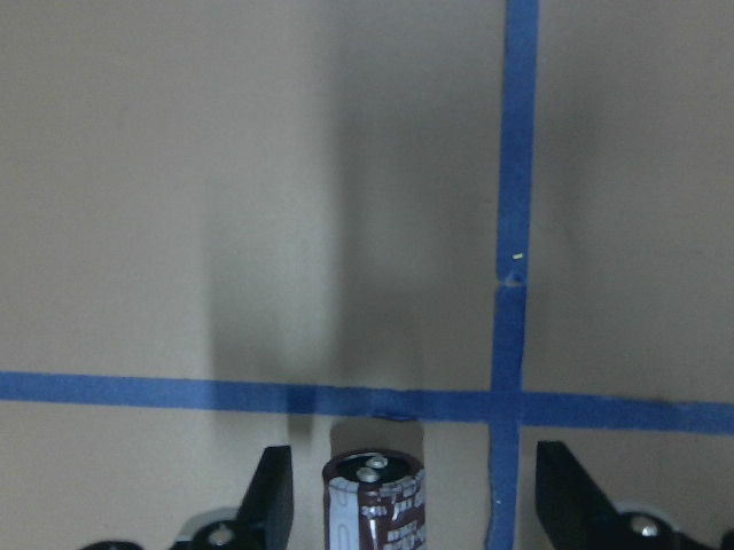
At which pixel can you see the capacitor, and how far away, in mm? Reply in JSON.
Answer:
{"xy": [373, 500], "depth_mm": 145}

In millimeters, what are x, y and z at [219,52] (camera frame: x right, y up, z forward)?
(-49, 72, 171)

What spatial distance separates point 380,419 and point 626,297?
8.8 cm

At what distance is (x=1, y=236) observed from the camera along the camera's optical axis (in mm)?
178

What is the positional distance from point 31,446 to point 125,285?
0.215ft

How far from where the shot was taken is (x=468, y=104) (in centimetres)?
16.8

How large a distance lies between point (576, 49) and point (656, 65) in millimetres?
25

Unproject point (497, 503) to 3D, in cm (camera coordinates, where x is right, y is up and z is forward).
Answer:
(4.1, -7.5, 17.4)

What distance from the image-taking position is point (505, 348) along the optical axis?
17.1 centimetres

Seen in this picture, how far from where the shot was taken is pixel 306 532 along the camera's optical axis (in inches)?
6.99

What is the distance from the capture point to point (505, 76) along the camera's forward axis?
16.6 cm

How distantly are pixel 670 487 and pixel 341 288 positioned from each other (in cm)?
12.4

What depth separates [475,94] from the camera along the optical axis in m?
0.167

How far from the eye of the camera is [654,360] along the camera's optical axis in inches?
6.63

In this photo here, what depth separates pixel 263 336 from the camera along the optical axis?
175mm
